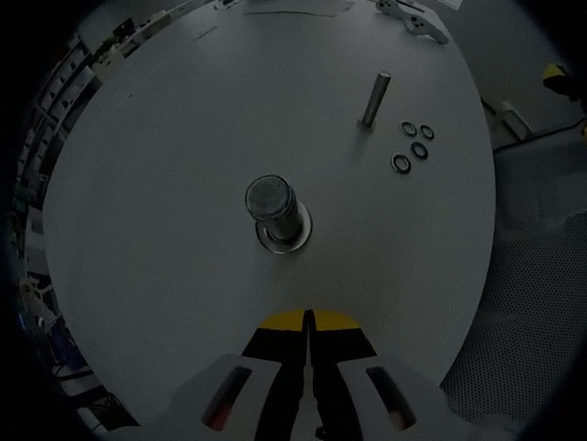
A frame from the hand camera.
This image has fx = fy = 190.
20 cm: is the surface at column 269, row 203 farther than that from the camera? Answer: No.
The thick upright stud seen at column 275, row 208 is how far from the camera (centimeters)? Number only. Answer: 7.0
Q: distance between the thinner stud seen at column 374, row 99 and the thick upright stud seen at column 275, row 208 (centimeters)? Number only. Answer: 11.6
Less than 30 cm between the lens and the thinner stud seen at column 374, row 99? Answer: Yes.
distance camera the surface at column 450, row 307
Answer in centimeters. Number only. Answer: 12.1
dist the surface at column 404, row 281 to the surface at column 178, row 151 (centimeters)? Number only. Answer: 23.1
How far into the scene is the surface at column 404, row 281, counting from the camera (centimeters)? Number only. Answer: 12.7
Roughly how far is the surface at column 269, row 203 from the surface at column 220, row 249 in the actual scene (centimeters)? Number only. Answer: 8.4
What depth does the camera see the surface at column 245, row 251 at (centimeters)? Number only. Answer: 13.3
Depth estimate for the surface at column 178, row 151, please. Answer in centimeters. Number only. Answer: 15.2
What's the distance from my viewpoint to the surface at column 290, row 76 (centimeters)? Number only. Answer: 17.0
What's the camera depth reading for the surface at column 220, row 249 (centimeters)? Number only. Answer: 13.3
